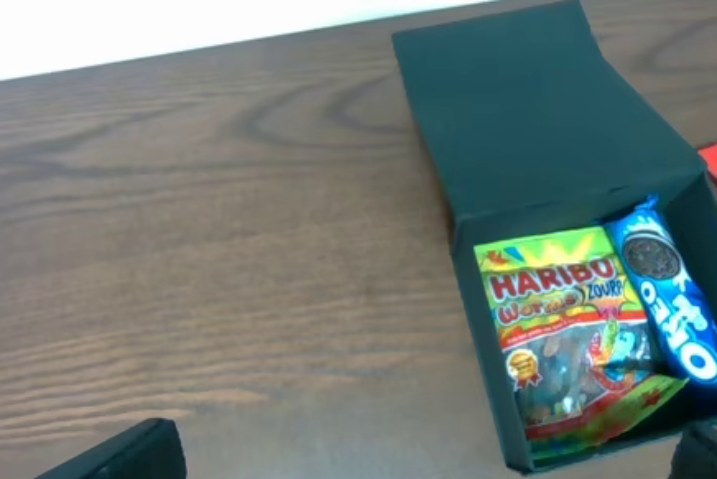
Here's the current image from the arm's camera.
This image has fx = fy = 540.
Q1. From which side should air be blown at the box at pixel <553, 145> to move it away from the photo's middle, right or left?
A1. Left

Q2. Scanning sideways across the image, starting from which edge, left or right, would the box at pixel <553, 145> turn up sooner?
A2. Right

